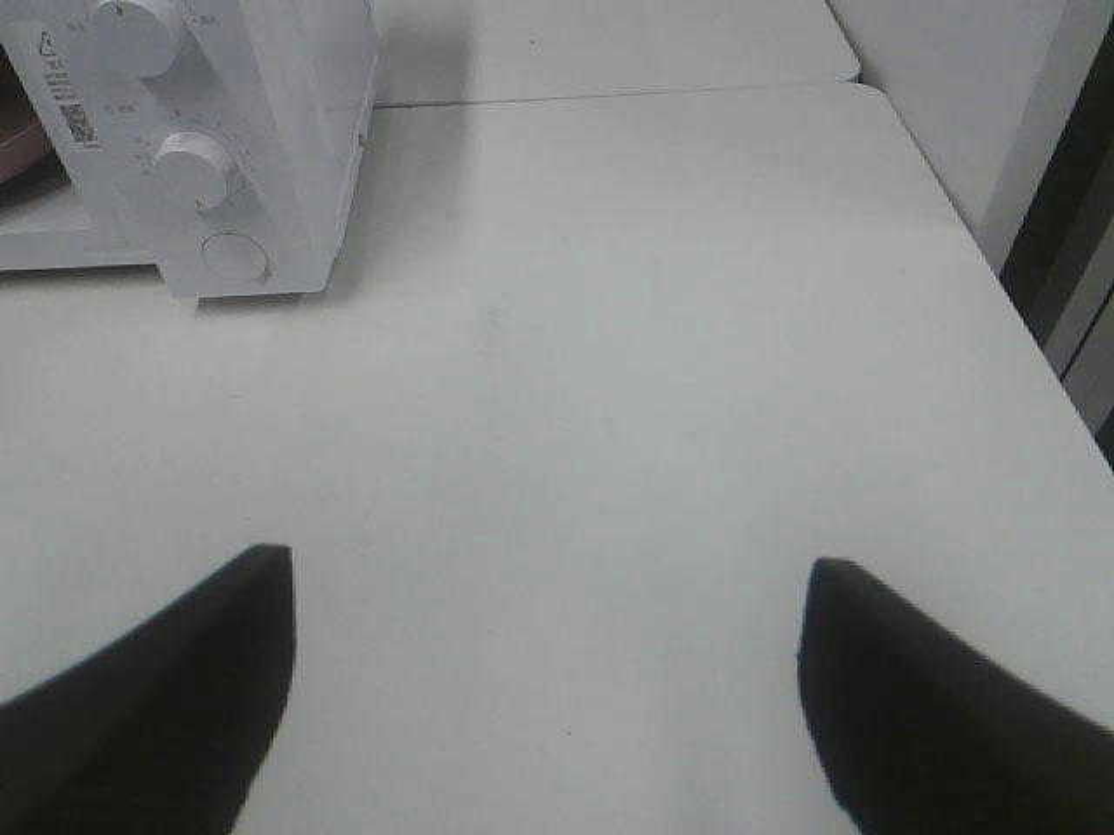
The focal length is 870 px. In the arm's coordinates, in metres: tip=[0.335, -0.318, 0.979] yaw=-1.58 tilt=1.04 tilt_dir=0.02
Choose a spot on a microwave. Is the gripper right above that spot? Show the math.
Microwave: pixel (261, 122)
Spot straight below the gripper: below the image
Offset right in the image ≈ -0.151 m
Offset up in the image ≈ 0.332 m
Image right, in the arm's axes = (cos(yaw), sin(yaw)) = (cos(-1.58), sin(-1.58)) = (-0.009, -1.000)
Image up, in the arm's axes = (-sin(yaw), cos(yaw)) = (1.000, -0.009)
Move = offset right · image right + offset up · image up = -0.151 · (-0.009, -1.000) + 0.332 · (1.000, -0.009) = (0.333, 0.148) m
New position = tip + move = (0.335, -0.318) + (0.333, 0.148) = (0.668, -0.170) m
Length of the move = √(0.333² + 0.148²) = 0.364 m
Lined up (within 0.02 m)? 0.364 ≥ 0.02, so no
